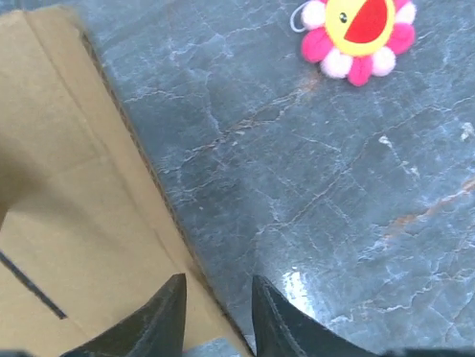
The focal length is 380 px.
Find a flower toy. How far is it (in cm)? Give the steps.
Pixel: (356, 37)
Endpoints: (302, 43), (413, 43)
Size in pixels = 413 - 302 = 111 px
Real size ≈ 6.5 cm
Depth = focal length · real size / size in pixels = 380 · 6.5 / 111 = 22.3 cm
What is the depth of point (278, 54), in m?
0.225
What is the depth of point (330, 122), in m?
0.222
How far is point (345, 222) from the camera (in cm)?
21.9
